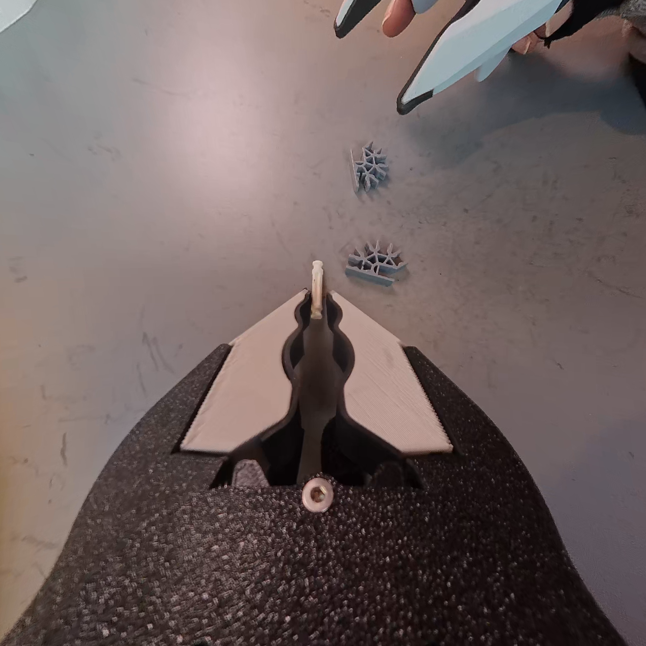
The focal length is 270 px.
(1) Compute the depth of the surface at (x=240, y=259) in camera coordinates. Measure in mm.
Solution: 158 millimeters
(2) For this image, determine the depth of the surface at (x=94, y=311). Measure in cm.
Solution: 14.5 centimeters
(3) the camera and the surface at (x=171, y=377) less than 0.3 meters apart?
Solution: yes
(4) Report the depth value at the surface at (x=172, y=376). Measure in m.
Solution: 0.141 meters
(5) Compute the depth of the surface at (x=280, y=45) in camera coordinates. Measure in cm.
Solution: 19.6 centimeters
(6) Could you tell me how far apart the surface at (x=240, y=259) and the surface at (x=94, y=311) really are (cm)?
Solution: 8.2 centimeters
